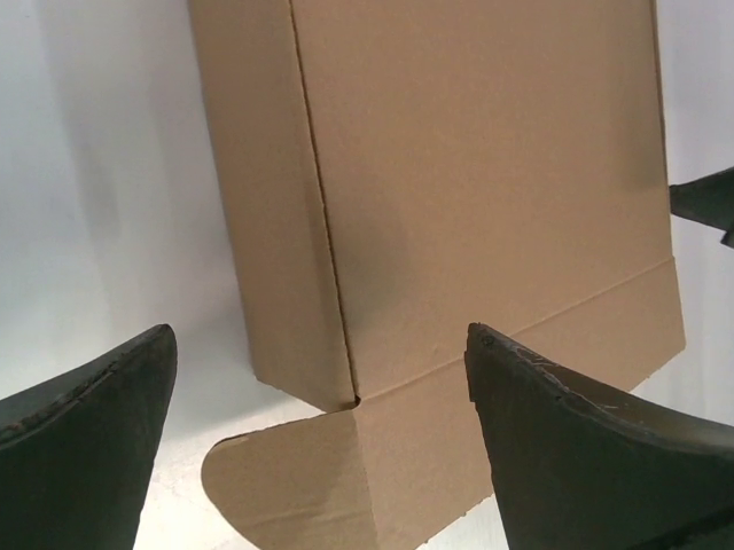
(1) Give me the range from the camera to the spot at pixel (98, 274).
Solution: 16.3 cm
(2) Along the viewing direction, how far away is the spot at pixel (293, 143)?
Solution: 14.8 cm
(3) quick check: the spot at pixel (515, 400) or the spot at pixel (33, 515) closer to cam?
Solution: the spot at pixel (33, 515)
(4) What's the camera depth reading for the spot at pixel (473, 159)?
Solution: 19.2 cm
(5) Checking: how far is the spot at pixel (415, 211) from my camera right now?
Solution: 17.2 cm
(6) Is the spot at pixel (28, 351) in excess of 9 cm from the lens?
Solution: yes
